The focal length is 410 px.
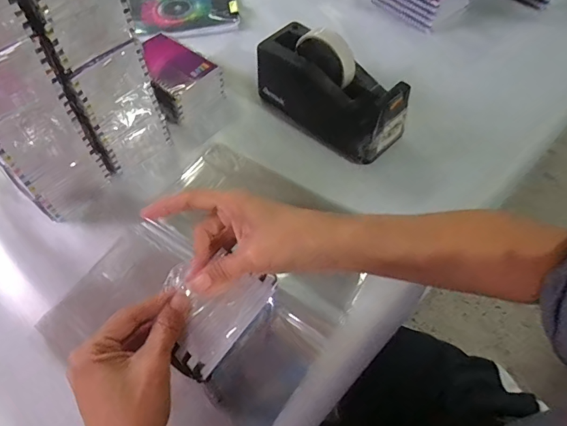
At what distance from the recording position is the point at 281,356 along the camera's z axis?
417 millimetres

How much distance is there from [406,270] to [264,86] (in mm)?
348

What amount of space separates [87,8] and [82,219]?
24.8 cm

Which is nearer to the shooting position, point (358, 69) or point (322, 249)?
point (322, 249)

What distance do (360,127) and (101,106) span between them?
0.307 m

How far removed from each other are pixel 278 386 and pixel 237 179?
25.7 centimetres

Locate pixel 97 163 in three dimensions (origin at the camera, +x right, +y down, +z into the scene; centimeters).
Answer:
(-23.4, -6.3, 48.1)

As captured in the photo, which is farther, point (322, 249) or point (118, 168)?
point (118, 168)

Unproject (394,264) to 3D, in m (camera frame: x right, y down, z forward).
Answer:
(0.084, 0.040, 0.338)

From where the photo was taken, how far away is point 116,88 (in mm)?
441

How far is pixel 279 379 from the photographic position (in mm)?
411

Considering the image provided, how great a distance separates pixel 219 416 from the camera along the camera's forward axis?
0.388m

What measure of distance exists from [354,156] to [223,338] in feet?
1.049

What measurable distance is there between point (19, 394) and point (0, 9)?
35.7cm

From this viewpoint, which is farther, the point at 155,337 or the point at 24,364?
the point at 24,364

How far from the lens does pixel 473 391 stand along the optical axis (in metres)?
0.556

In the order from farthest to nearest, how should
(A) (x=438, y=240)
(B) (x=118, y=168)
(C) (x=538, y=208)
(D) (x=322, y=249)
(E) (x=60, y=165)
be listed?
1. (C) (x=538, y=208)
2. (B) (x=118, y=168)
3. (E) (x=60, y=165)
4. (A) (x=438, y=240)
5. (D) (x=322, y=249)

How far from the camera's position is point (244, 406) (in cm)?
39.7

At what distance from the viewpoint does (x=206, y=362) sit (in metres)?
0.284

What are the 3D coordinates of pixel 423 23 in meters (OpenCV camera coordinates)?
(0.221, -0.307, 0.686)

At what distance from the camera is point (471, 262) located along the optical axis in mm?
338

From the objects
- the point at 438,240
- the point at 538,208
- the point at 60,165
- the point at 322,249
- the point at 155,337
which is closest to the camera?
the point at 155,337

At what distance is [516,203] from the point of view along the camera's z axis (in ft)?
4.964
